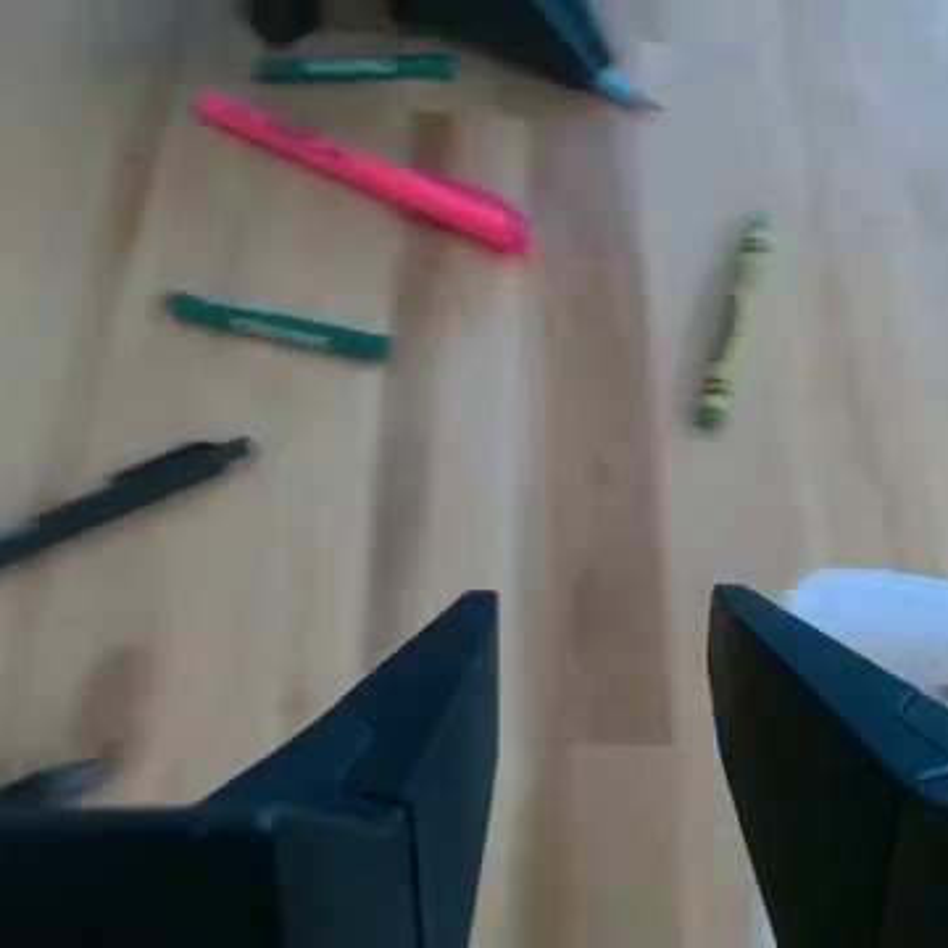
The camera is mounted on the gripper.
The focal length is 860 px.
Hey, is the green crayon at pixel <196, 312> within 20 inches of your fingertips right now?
Yes
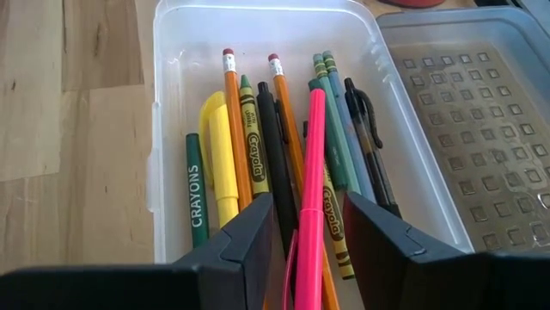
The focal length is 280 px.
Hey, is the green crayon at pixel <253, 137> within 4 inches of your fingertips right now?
Yes
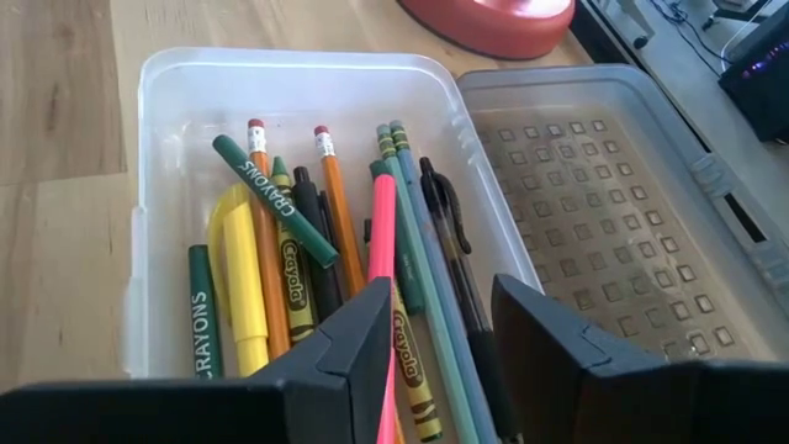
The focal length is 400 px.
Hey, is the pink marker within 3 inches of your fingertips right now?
Yes
